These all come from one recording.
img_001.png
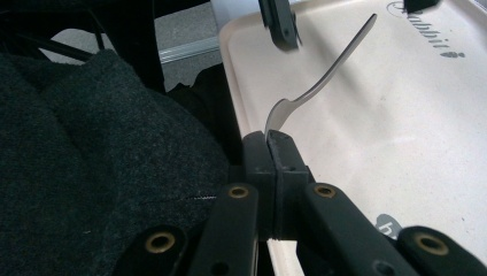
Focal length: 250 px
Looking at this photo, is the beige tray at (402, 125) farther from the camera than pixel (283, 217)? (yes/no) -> Yes.
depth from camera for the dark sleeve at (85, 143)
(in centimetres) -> 19.8
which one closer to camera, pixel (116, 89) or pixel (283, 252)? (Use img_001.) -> pixel (283, 252)
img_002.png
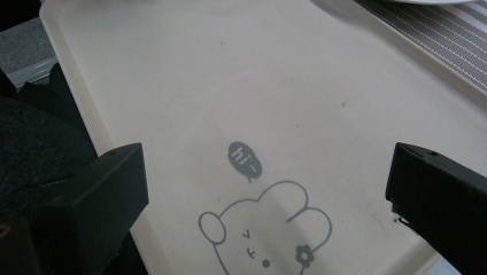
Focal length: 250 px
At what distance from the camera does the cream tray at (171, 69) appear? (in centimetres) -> 22.2
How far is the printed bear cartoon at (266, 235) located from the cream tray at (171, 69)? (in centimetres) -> 16.0
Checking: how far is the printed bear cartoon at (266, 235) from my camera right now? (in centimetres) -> 15.6
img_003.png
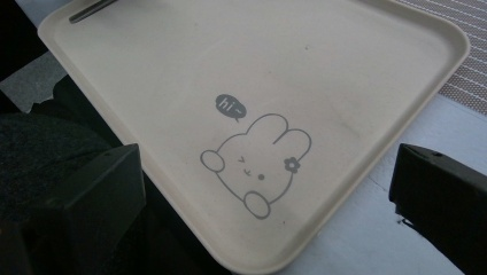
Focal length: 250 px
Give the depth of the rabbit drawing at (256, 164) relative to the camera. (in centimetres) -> 18.3
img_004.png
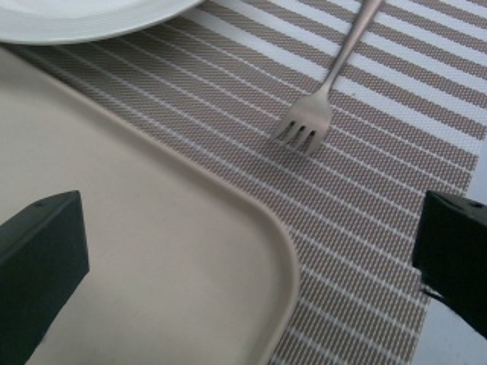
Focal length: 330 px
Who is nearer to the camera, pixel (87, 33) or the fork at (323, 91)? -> pixel (87, 33)
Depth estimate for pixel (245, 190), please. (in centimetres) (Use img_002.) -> 17.0
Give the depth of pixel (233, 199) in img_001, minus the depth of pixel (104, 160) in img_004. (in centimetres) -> -8.4
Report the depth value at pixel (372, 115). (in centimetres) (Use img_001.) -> 21.9
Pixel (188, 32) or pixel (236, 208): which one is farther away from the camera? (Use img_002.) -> pixel (188, 32)
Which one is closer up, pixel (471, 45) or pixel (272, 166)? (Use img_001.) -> pixel (272, 166)
